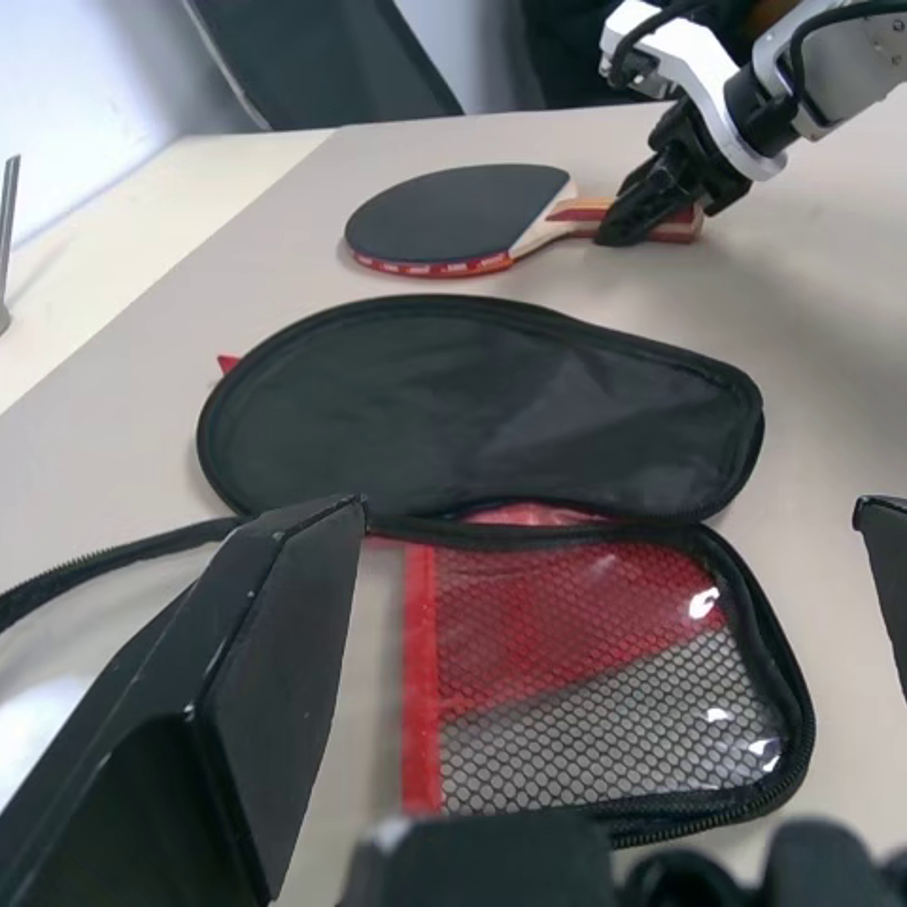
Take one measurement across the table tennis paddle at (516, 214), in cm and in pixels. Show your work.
Real size ≈ 19.1 cm
Endpoints: (347, 239), (611, 201)
Size in the image = √((611 − 347)² + (239 − 201)²) = 267 px
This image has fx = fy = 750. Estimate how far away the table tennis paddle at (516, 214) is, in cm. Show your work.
Distance = focal length × real size / size in the image = 750 × 19.1 / 267 = 53.7 cm
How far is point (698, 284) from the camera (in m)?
0.41
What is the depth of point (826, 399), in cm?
32.4
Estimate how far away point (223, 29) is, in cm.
79.6
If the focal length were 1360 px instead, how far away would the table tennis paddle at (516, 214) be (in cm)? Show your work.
Distance = focal length × real size / size in the image = 1360 × 19.1 / 267 = 97.3 cm
